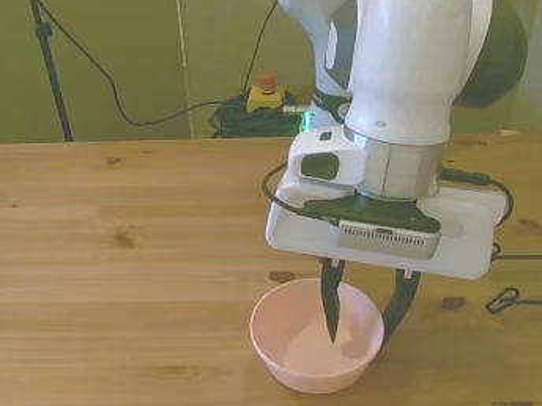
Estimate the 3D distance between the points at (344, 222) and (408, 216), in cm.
5.5
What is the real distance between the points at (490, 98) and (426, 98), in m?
0.13
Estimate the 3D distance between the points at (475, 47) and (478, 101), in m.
0.05
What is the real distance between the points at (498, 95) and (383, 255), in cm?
17.8
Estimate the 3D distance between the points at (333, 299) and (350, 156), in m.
0.15
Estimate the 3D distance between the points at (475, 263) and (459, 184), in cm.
7.0
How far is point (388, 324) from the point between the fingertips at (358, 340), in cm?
4.1
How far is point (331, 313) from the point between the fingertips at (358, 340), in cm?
4.6
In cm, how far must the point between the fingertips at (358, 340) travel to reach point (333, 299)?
5.9
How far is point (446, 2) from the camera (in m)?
0.45
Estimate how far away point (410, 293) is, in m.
0.57
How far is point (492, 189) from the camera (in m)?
0.52
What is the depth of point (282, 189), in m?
0.54
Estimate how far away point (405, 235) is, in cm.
53.8
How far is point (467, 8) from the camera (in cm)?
45.9
